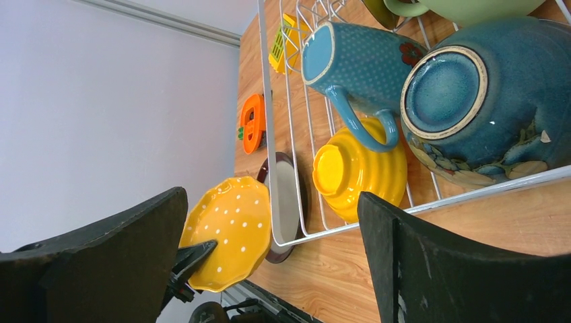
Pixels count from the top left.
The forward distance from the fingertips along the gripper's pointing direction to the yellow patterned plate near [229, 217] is 15.7 cm.
